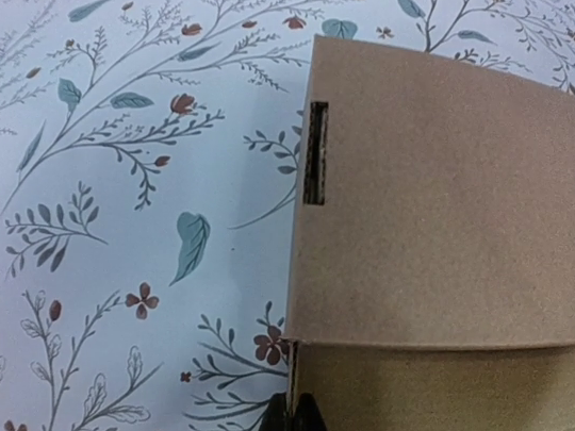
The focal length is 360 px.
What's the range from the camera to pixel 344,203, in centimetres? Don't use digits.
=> eight centimetres
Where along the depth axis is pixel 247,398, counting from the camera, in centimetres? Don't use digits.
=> eleven centimetres
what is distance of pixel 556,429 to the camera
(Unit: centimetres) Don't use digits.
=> ten centimetres
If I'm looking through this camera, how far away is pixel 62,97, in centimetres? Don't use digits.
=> sixteen centimetres
